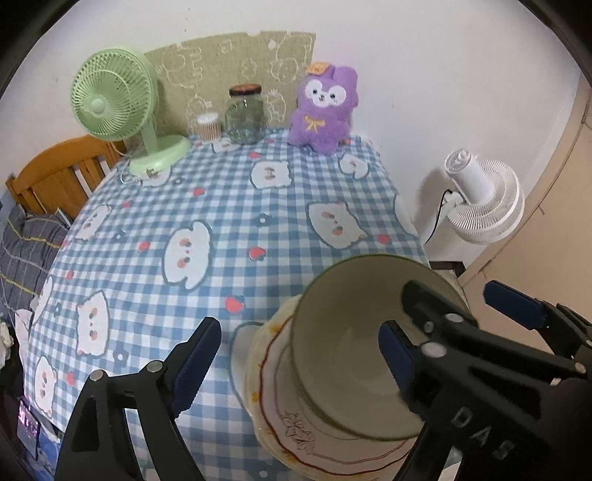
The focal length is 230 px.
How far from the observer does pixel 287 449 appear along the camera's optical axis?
0.13 meters

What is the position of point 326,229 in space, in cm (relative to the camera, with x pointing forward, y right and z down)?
(34.0, 4.1, -4.3)

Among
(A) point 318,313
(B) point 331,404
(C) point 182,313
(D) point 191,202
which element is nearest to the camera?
(B) point 331,404

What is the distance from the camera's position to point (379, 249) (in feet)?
1.06

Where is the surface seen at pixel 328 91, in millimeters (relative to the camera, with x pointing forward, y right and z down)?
(383, 62, -352)

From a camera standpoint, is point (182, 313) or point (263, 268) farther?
point (263, 268)

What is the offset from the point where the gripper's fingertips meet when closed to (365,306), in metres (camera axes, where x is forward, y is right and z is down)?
(0.026, 0.048, 0.000)

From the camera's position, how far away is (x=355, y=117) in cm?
51.0

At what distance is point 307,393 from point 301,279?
0.19 m

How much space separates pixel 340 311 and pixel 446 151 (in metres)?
0.73

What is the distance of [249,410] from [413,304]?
0.16 meters

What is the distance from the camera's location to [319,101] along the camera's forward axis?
394 mm

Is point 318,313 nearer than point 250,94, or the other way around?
point 318,313

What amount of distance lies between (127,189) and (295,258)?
40.2cm

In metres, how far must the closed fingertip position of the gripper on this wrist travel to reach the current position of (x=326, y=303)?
0.02

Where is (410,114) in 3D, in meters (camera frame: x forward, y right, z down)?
(0.485, 0.310, -0.402)

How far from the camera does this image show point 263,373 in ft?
0.56

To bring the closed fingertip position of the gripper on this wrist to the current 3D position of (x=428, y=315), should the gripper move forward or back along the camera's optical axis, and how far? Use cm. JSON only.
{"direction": "back", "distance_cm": 4.9}

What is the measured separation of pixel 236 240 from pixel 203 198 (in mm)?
120

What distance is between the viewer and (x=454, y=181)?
483 millimetres

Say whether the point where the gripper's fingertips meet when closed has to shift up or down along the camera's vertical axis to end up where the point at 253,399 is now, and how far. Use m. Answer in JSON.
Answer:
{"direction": "down", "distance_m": 0.086}

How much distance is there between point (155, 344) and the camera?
21.9 centimetres

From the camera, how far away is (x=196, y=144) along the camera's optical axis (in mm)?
480

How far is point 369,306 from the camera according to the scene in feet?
0.52

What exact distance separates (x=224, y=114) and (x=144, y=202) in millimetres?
314

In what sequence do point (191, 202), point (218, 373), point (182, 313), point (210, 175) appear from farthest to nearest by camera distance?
point (210, 175) > point (191, 202) > point (182, 313) > point (218, 373)

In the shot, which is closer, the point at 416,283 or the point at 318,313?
the point at 416,283
